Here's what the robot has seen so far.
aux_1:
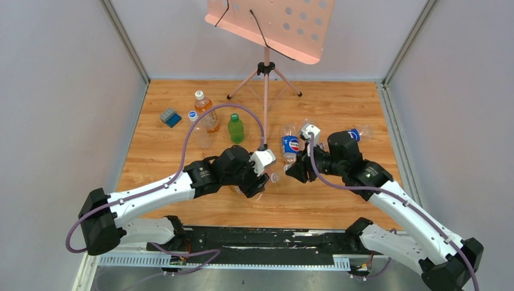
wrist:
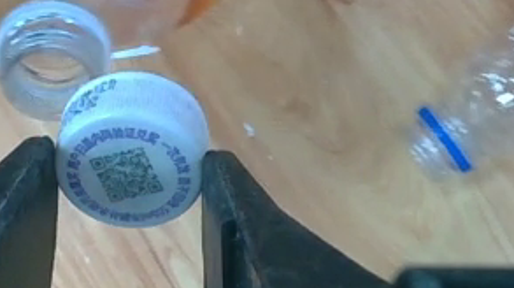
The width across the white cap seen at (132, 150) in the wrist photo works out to 3 cm.
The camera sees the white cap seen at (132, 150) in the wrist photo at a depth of 14 cm.
